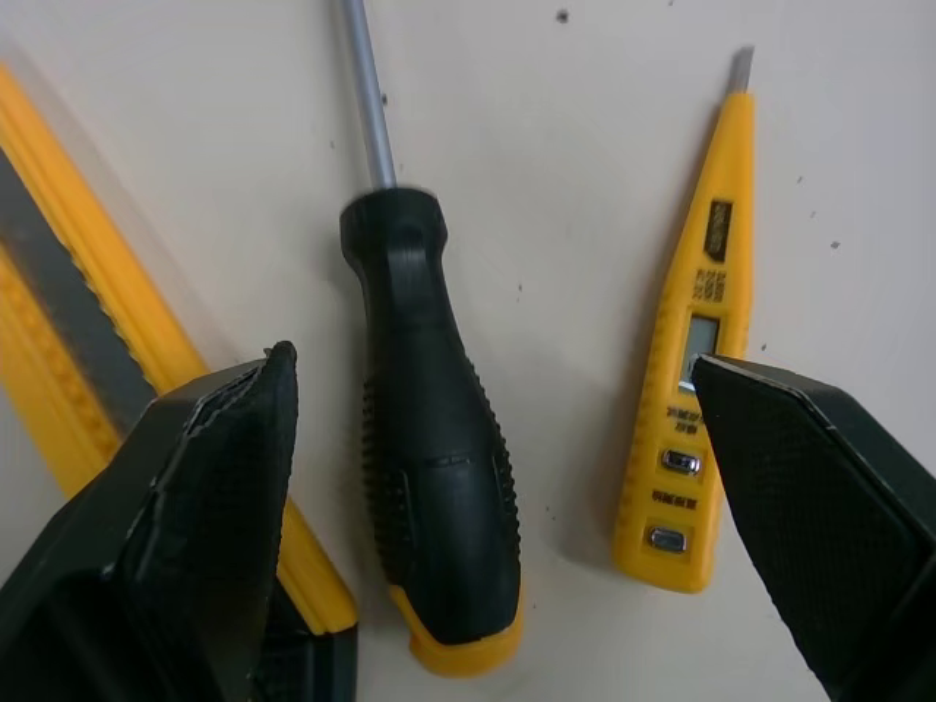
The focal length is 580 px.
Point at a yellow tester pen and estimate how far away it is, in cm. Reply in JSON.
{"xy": [670, 496], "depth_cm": 11.5}
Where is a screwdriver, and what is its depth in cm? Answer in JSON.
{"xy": [436, 459], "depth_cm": 10.2}
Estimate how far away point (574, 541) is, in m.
0.116
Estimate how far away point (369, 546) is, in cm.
11.4
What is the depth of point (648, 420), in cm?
11.9
